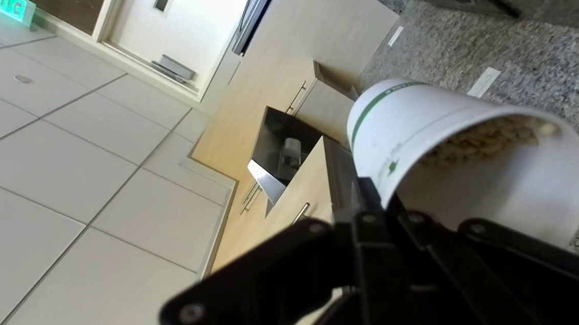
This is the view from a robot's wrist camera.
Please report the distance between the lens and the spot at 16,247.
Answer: 155 centimetres
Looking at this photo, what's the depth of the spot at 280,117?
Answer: 207 centimetres
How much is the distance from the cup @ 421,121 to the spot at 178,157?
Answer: 279 centimetres
